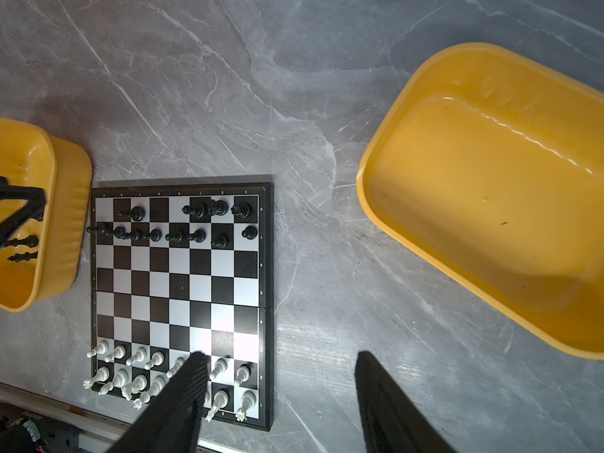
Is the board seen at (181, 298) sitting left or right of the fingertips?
left

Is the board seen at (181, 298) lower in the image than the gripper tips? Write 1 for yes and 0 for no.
0

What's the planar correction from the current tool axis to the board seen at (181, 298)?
left: 129 millimeters, down: 153 millimeters

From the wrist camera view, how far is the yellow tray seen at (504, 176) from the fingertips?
291 millimeters

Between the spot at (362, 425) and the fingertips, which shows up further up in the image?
the fingertips

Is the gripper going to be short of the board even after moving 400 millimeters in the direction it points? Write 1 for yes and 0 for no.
0

